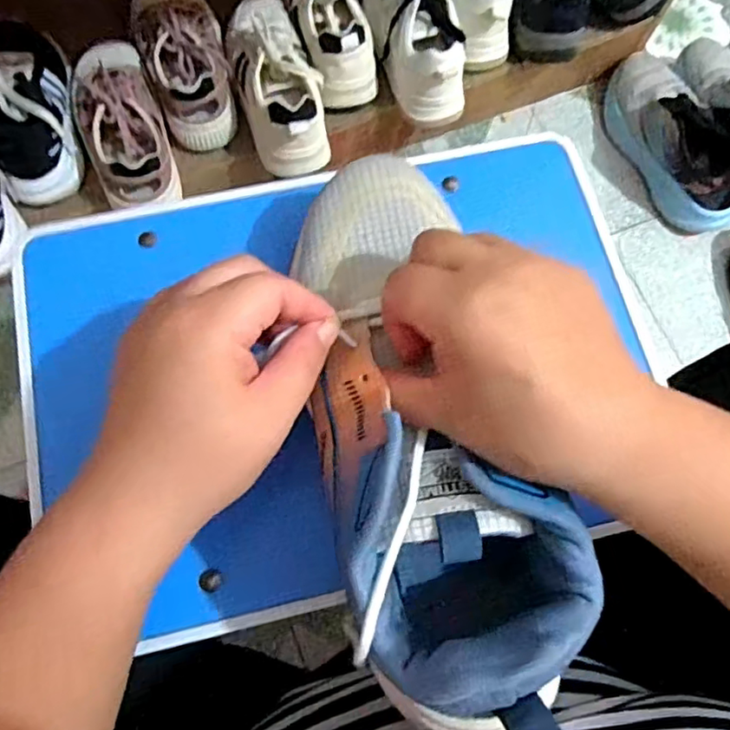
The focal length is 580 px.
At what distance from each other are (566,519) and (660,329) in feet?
2.253

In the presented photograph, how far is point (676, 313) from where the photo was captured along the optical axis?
2.696 ft

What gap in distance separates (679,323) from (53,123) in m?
0.828

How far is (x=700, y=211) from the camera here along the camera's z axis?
0.815 m

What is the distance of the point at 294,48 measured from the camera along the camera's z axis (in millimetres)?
691

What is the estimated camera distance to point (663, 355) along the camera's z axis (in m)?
0.804

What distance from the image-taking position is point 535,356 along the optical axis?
0.204 metres

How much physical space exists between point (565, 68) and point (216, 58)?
0.508m

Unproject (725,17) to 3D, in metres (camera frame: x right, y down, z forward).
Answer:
(0.593, -0.572, 0.966)

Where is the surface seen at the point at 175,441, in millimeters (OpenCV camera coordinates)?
(-65, 26, 200)

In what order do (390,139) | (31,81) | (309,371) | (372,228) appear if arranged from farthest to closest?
(390,139) → (31,81) → (372,228) → (309,371)

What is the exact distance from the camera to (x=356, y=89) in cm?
73.3

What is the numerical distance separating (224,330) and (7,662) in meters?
0.137

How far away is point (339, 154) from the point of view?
0.797m

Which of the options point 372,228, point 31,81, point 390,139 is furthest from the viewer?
point 390,139

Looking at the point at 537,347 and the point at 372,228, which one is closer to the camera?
the point at 537,347

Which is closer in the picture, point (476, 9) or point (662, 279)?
point (476, 9)

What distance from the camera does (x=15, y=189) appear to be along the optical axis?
0.662 meters

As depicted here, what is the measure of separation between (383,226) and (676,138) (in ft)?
2.279

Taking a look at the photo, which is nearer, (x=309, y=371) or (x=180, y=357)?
(x=180, y=357)

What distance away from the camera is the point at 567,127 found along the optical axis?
2.944 feet

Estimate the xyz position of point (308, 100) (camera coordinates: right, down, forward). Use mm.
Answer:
(-63, -295, 648)

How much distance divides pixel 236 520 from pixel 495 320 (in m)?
0.177
